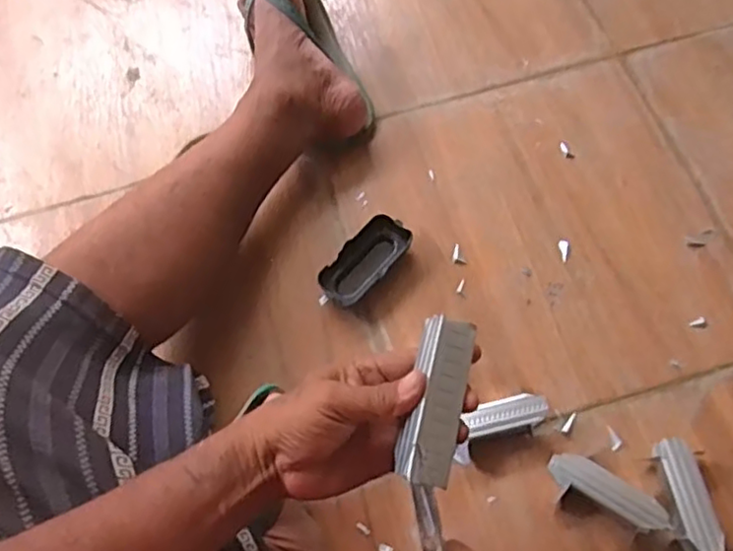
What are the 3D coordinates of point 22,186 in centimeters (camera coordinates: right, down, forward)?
(-41.3, -10.7, 77.3)

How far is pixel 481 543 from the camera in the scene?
1.950 feet

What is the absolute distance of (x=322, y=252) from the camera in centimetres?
71.8

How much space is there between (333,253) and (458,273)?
0.457ft

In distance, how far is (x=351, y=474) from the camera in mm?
460

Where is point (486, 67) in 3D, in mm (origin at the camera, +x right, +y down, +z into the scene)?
(152, -264, 816)

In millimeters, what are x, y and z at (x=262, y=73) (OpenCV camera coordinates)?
(-114, -223, 706)

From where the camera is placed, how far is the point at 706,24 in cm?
81.9

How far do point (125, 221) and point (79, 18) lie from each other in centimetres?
46.0

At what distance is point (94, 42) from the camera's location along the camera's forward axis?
2.824 ft

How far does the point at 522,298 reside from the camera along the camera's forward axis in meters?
0.686

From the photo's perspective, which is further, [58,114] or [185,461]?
[58,114]

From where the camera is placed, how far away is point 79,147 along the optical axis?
0.790 meters

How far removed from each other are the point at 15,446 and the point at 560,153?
0.618 meters

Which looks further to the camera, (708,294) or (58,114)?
(58,114)

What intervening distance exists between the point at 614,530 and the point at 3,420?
1.677ft

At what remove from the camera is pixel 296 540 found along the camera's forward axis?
0.545 meters

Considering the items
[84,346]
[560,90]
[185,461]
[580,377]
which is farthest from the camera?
[560,90]

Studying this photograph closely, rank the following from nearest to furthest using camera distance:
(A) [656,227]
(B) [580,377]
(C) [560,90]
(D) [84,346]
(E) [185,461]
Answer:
(E) [185,461], (D) [84,346], (B) [580,377], (A) [656,227], (C) [560,90]

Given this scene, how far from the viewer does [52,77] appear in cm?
84.4

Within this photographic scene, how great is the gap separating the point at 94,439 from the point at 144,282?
153 mm

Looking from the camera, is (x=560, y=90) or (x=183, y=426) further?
(x=560, y=90)

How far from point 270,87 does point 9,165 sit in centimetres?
35.2
